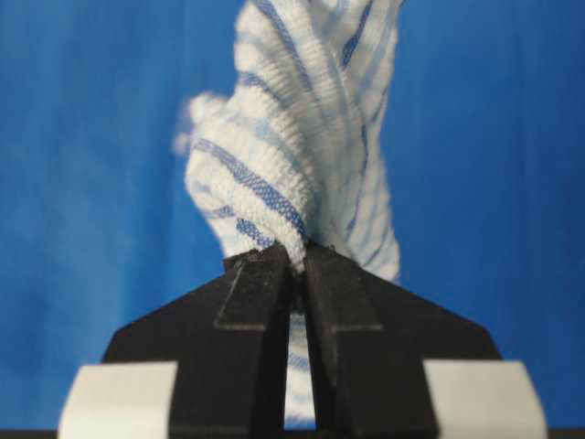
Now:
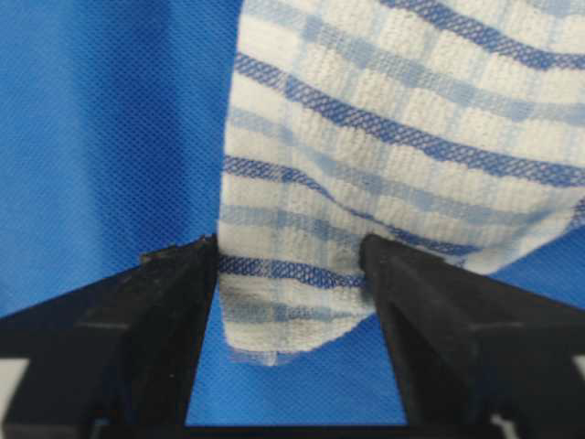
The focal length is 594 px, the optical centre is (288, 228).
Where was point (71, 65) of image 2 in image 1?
[131, 265]
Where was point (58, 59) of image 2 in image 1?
[126, 262]
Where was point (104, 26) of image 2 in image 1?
[147, 252]
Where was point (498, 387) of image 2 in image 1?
on the gripper
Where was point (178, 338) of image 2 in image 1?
on the gripper
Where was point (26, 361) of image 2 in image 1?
on the gripper
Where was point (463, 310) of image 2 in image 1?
on the gripper
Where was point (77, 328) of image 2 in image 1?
on the gripper
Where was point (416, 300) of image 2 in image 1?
on the gripper
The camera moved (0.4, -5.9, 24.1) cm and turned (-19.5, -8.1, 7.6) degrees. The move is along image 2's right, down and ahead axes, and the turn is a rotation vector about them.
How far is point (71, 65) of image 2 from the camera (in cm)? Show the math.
Same point in image 1: (131, 265)
Lens distortion: small
Without the rotation = (131, 265) rotated by (19.5, 8.1, -7.6) degrees = (208, 76)
Disparity in x = 208 - 71 = 137 px
Pixels from centre = 208 - 288 = -80 px
Depth = (focal length * move right - pixels from centre * move ahead) / disparity = (594 * 0.4 - (-80) * 24.1) / 137 = (237.6 - (-1928)) / 137 = 2165.6 / 137 = 15.8 cm
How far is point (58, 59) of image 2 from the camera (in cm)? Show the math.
Same point in image 1: (126, 262)
Lens distortion: small
Without the rotation = (126, 262) rotated by (19.5, 8.1, -7.6) degrees = (202, 74)
Disparity in x = 202 - 58 = 144 px
Pixels from centre = 202 - 288 = -86 px
Depth = (focal length * move right - pixels from centre * move ahead) / disparity = (594 * 0.4 - (-86) * 24.1) / 144 = (237.6 - (-2072.6)) / 144 = 2310.2 / 144 = 16.0 cm
